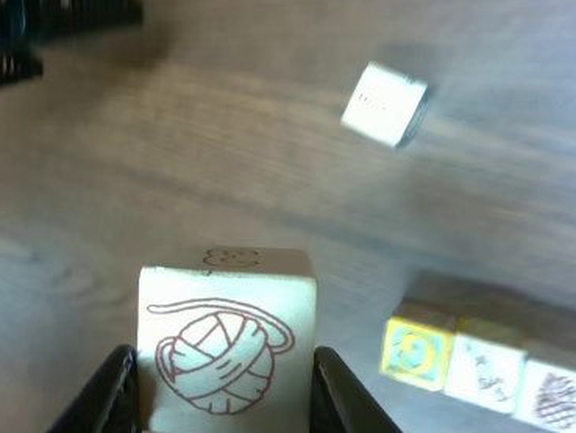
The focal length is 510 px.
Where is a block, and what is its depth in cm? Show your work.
Pixel: (225, 299)
Endpoints: (137, 340), (313, 346)
Size in pixels = sqrt((313 - 137)**2 + (346 - 340)**2) = 176 px
Actual size ~ 3.0 cm
Depth = focal length * actual size / size in pixels = 510 * 3.0 / 176 = 8.7 cm
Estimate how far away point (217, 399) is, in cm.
8.7
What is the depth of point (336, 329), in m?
0.293
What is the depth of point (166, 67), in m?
0.338
